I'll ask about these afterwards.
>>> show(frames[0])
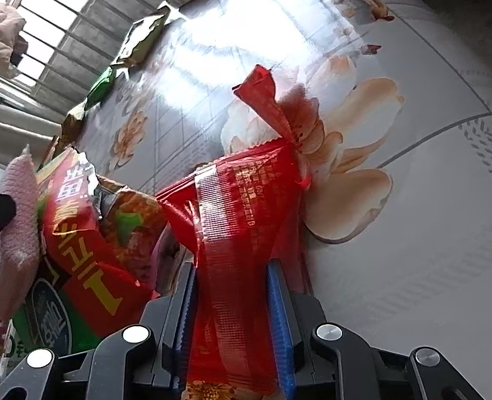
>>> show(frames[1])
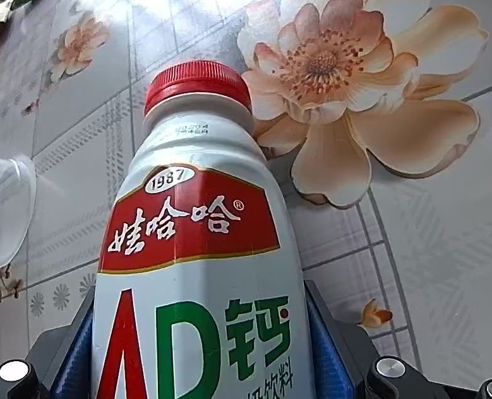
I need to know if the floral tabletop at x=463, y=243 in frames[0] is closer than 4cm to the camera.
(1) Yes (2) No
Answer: (2) No
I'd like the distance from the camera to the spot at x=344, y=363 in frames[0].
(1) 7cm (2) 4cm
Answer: (1) 7cm
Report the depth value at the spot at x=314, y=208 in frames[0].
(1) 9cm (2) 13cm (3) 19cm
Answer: (2) 13cm
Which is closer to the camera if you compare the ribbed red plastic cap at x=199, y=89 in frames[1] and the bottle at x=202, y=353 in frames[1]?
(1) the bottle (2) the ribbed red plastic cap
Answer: (1) the bottle
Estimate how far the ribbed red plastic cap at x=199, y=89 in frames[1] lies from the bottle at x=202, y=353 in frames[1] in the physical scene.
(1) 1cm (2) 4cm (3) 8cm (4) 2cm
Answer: (3) 8cm
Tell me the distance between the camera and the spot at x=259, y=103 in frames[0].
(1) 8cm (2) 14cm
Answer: (2) 14cm
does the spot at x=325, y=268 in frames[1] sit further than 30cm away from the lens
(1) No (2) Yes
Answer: (1) No
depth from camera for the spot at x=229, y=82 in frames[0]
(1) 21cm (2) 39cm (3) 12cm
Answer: (1) 21cm
